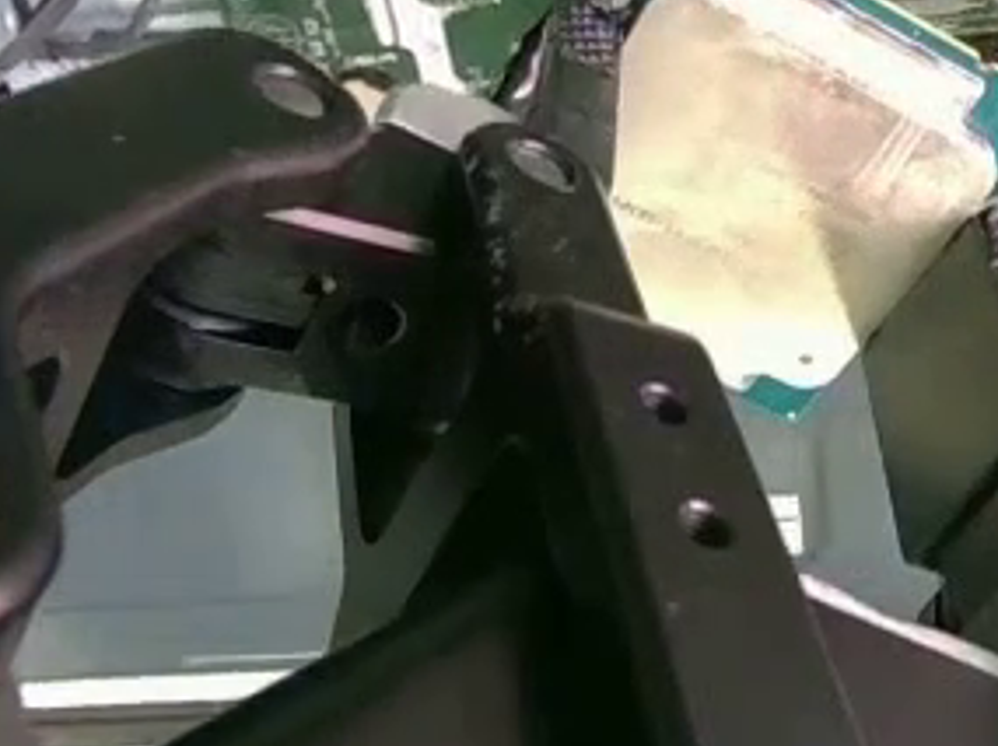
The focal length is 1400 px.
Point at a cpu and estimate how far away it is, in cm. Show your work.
Pixel: (793, 176)
Opposite edges: (619, 78), (925, 262)
Size in pixels = sqrt((925 - 619)^2 + (262 - 78)^2) = 357 px
Actual size ≈ 3.9 cm
Depth = focal length * actual size / size in pixels = 1400 * 3.9 / 357 = 15.3 cm
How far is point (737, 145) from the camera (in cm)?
14.4
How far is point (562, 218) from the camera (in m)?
0.11
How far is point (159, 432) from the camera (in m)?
0.10
